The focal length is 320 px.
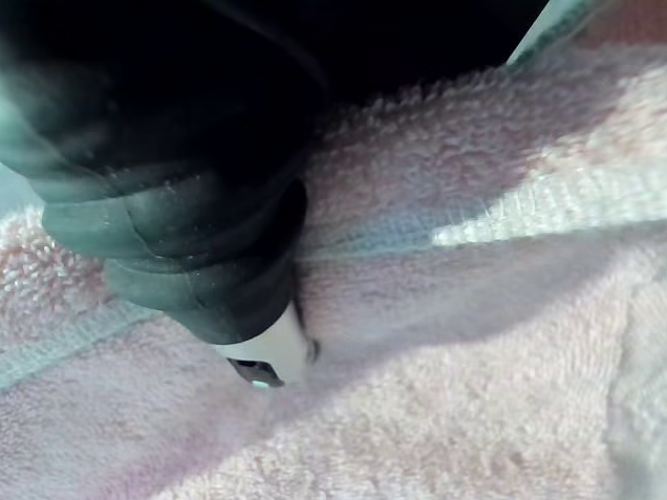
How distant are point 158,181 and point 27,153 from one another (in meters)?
0.018

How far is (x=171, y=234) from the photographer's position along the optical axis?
0.187 ft

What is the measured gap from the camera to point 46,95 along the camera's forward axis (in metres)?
0.039

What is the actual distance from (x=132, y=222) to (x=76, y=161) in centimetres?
1.3

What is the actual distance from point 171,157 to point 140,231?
0.016 meters

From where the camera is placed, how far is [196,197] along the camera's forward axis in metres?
0.055

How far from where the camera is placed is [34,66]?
1.47 inches

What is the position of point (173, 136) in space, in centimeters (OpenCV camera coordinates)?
(-2.5, -1.8, 4.9)

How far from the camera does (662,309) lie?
0.095 m

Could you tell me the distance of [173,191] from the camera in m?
0.053

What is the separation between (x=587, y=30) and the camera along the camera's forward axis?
0.072 m

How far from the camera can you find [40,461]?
0.101 m

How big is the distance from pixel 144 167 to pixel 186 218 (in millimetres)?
10

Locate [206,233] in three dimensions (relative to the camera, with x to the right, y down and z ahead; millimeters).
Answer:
(-24, -3, 58)

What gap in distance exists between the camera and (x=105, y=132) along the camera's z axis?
0.145ft

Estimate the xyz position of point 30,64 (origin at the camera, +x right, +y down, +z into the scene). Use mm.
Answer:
(-36, -22, 37)
